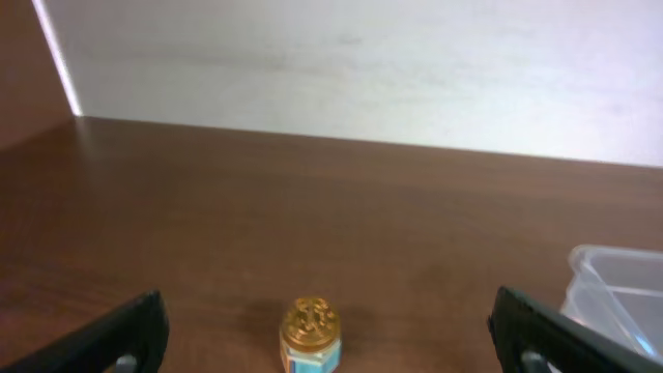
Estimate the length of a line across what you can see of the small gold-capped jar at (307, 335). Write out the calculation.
True size ≈ 4.0 cm
Endpoints: (280, 335), (340, 335)
Size in the image = 340 − 280 = 60 px
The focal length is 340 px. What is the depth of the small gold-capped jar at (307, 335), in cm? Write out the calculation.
Depth = focal length × true size / size in the image = 340 × 4.0 / 60 = 22.7 cm
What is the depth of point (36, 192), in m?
0.427
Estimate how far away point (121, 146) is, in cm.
55.4
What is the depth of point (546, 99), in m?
0.553
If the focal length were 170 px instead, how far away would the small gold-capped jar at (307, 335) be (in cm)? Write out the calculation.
Depth = focal length × true size / size in the image = 170 × 4.0 / 60 = 11.3 cm
